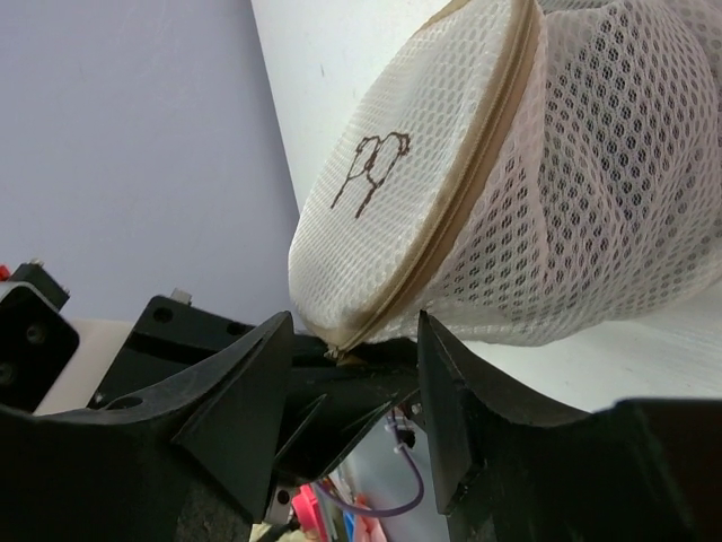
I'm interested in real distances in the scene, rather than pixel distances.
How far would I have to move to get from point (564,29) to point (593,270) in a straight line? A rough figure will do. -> 0.08 m
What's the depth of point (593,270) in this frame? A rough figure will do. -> 0.14 m
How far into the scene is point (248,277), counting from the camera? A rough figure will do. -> 0.74 m
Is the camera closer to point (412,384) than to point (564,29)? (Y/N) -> N
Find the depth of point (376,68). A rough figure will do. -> 0.39 m
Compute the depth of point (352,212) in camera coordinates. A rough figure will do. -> 0.16 m
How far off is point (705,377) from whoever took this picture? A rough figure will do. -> 0.21 m
